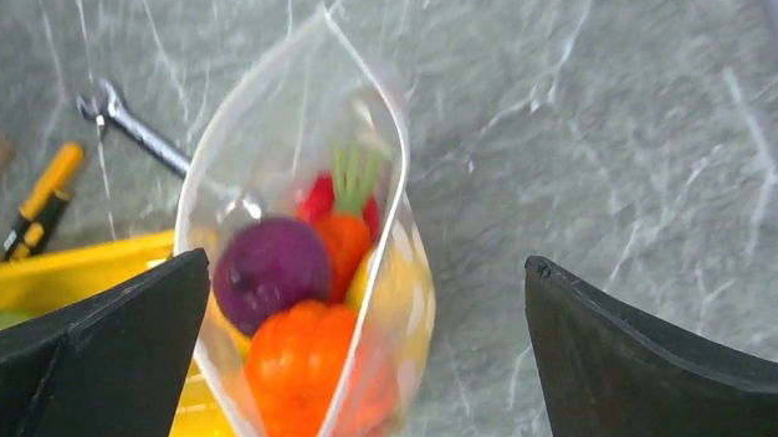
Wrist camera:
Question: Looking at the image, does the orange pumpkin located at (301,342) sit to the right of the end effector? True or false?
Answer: false

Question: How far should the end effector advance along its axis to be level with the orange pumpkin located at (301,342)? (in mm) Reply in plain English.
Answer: Along the gripper's pointing direction, the orange pumpkin located at (301,342) lies ahead of the fingertips by 35mm.

